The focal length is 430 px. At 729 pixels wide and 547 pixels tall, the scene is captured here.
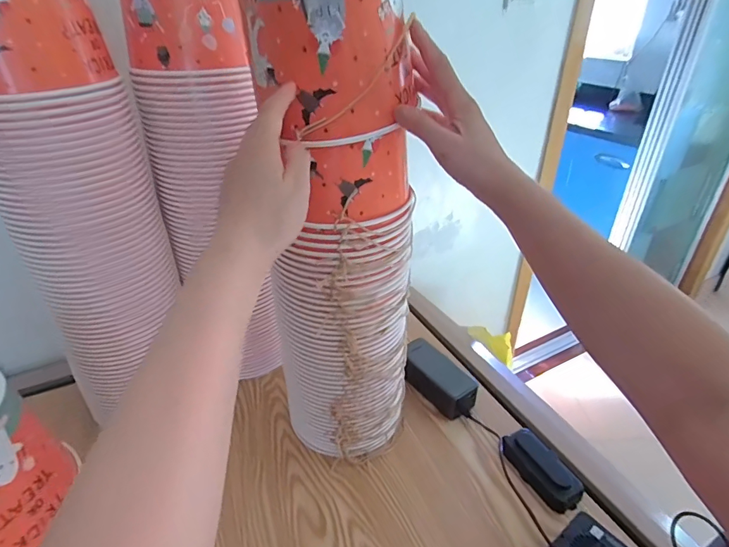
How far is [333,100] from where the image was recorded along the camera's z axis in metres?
0.344

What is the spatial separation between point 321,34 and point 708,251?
236.4cm

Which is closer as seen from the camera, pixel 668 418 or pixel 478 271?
pixel 668 418

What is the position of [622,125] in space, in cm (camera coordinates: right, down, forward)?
(135.4, -78.1, 227.5)

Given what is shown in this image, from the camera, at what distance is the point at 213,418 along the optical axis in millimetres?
233

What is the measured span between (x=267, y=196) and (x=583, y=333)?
0.862 feet

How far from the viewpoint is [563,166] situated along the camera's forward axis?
2.158 metres

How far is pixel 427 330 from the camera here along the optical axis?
2.629 feet

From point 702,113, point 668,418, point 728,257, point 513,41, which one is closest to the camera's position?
point 668,418

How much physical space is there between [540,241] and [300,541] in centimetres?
42.5

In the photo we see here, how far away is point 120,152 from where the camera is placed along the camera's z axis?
0.502m

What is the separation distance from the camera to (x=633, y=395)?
0.318 meters

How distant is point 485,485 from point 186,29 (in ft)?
2.091

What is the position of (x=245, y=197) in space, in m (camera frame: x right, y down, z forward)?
(-0.077, -0.049, 0.276)

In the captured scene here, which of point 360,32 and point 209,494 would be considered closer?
point 209,494

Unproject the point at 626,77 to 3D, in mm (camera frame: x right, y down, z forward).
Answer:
(1378, -1033, 2278)

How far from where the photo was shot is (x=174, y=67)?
473 mm

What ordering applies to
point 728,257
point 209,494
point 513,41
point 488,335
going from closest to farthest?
point 209,494
point 513,41
point 488,335
point 728,257

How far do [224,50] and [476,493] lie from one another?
1.984ft

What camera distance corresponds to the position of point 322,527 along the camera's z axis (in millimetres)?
514

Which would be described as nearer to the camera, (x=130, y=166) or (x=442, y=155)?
(x=442, y=155)

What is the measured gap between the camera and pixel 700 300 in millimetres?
2138

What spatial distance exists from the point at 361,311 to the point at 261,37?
265 mm
